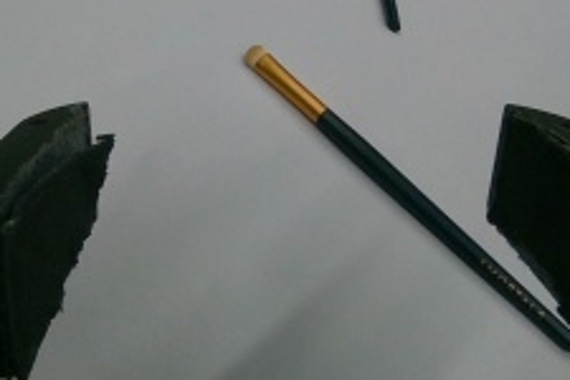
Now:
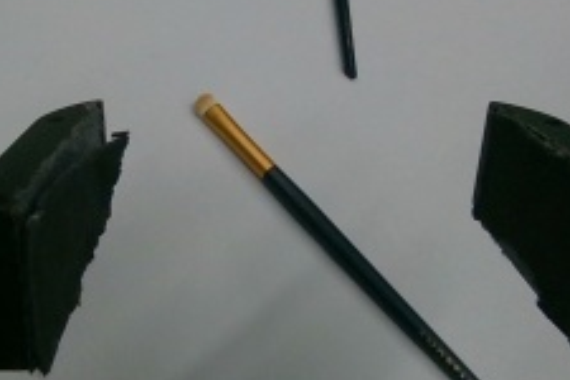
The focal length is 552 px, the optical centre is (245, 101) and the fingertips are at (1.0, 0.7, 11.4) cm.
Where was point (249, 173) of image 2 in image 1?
[302, 118]
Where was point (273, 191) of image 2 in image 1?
[329, 136]
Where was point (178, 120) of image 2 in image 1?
[229, 71]
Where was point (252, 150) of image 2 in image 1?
[304, 96]
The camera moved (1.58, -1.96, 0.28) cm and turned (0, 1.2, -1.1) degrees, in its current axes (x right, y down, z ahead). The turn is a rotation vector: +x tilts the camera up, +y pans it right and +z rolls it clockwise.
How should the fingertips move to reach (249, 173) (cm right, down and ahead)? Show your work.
Same point in image 1: (302, 118)
Lens distortion: small
Without the rotation = (302, 118) rotated by (0, -1.2, 1.1) degrees = (290, 119)
Parallax in y = 119 - 173 = -54 px
Pixels from centre = 119 - 101 = 18 px
Depth = (focal length * move down - pixels from centre * move ahead) / parallax = (552 * (-1.96) - 18 * 0.28) / (-54) = (-1081.92 - 5.04) / (-54) = -1086.96 / (-54) = 20.1 cm
Right of the camera = (x - centre x) * depth / focal length = (249 - 245) * 20.1 / 552 = 0.1 cm
Down from the camera = (y - centre y) * depth / focal length = (173 - 101) * 20.1 / 552 = 2.6 cm
Offset = (right, down, depth) - fingertips = (0.1, 2.6, 20.1) - (1.0, 0.7, 11.4) = (-0.9, 1.9, 8.7) cm
Would the fingertips close on that exact spot? no
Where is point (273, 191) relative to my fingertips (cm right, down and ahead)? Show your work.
Same point in image 1: (329, 136)
Lens distortion: small
Without the rotation = (329, 136) rotated by (0, -1.2, 1.1) degrees = (317, 137)
Parallax in y = 137 - 191 = -54 px
Pixels from centre = 137 - 101 = 36 px
Depth = (focal length * move down - pixels from centre * move ahead) / parallax = (552 * (-1.96) - 36 * 0.28) / (-54) = (-1081.92 - 10.08) / (-54) = -1092 / (-54) = 20.2 cm
Right of the camera = (x - centre x) * depth / focal length = (273 - 245) * 20.2 / 552 = 1.0 cm
Down from the camera = (y - centre y) * depth / focal length = (191 - 101) * 20.2 / 552 = 3.3 cm
Offset = (right, down, depth) - fingertips = (1.0, 3.3, 20.2) - (1.0, 0.7, 11.4) = (0.0, 2.6, 8.8) cm
Would the fingertips close on that exact spot? no
